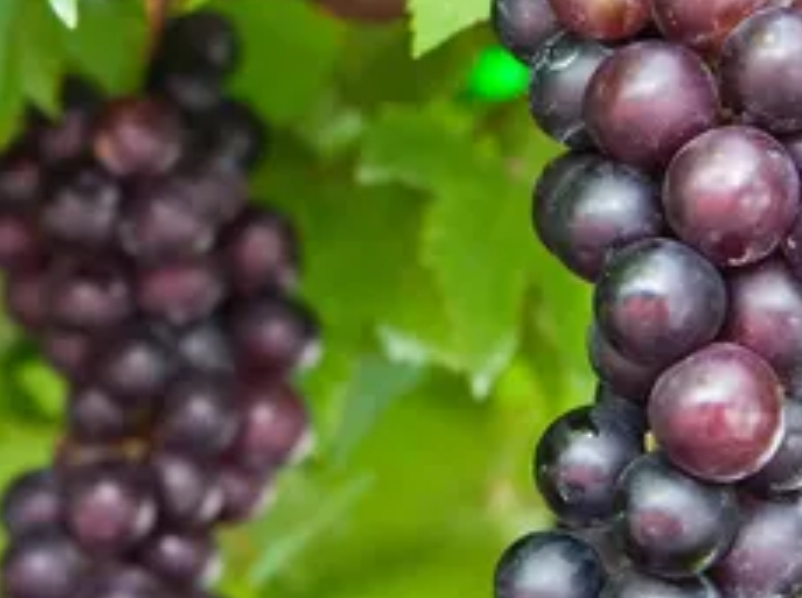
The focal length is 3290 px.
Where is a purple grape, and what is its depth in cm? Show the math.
Position in the image: (733, 194)
Edges: (723, 264), (740, 127)
Apparent size = sqrt((740 - 723)^2 + (264 - 127)^2) = 138 px
Real size ≈ 2.1 cm
Distance = focal length * real size / apparent size = 3290 * 2.1 / 138 = 50.1 cm
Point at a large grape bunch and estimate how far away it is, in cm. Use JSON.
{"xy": [744, 68], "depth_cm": 51.6}
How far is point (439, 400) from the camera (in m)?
0.993
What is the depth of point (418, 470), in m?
1.004
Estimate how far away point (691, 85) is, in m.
0.520
